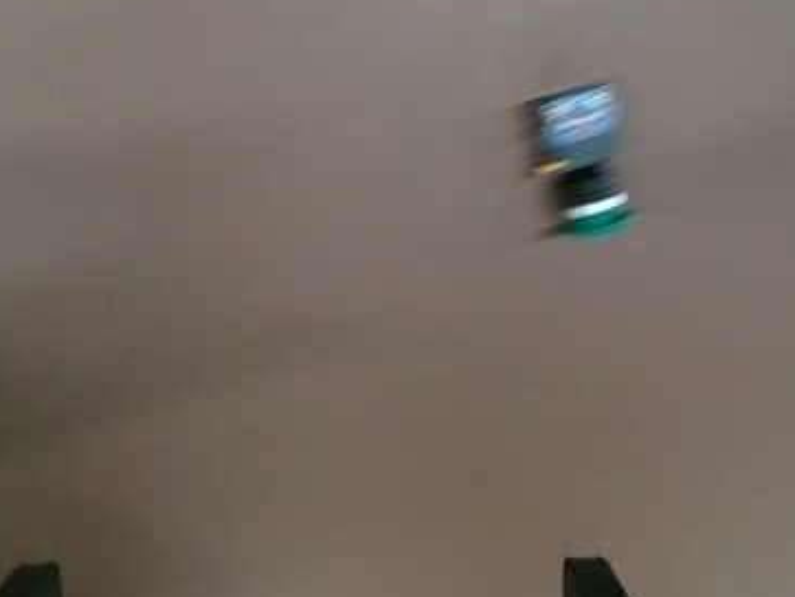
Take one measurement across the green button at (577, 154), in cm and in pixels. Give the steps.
True size ~ 7.9 cm
Edge pixels: (566, 90), (591, 235)
Size in pixels = sqrt((591 - 566)**2 + (235 - 90)**2) = 147 px
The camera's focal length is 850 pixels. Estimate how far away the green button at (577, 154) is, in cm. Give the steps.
Distance from the camera = focal length * true size / size in pixels = 850 * 7.9 / 147 = 45.7 cm
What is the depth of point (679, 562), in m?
0.550
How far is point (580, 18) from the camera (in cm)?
45.4
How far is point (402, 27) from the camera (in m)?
0.444
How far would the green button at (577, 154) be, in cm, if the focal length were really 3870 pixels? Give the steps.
Distance from the camera = focal length * true size / size in pixels = 3870 * 7.9 / 147 = 208.0 cm
